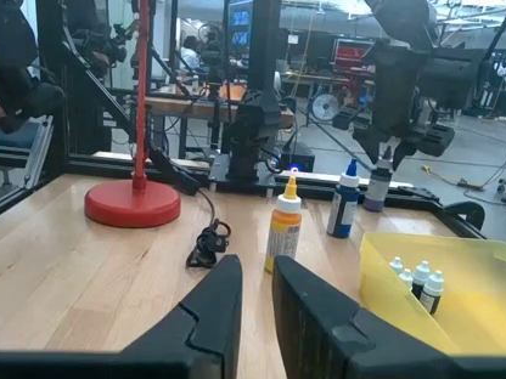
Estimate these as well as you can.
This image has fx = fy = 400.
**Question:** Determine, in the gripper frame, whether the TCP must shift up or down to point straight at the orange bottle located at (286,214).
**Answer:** Move down.

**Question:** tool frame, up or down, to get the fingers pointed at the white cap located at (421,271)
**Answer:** It's down.

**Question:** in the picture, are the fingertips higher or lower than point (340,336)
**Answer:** In the picture, the fingertips appear higher than point (340,336).

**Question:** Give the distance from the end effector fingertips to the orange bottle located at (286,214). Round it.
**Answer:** It's 35 cm.

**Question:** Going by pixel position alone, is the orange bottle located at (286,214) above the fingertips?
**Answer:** Yes.

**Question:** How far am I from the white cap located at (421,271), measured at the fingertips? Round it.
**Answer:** Approximately 39 cm.

